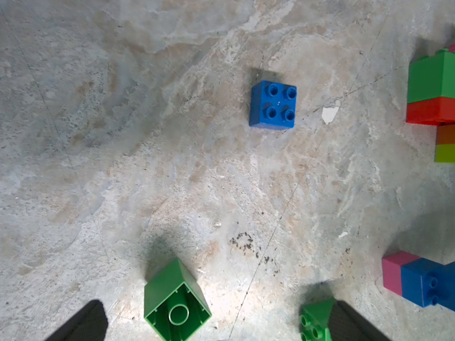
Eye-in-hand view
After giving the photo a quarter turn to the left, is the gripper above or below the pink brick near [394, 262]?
Below
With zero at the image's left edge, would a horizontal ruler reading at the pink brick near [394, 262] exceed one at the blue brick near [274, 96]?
Yes
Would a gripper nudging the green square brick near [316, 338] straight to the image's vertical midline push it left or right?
Left
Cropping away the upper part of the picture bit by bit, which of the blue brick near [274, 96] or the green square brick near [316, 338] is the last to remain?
The green square brick
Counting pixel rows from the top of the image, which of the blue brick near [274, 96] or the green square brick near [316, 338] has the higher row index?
The green square brick
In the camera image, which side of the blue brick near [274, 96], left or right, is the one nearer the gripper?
Left
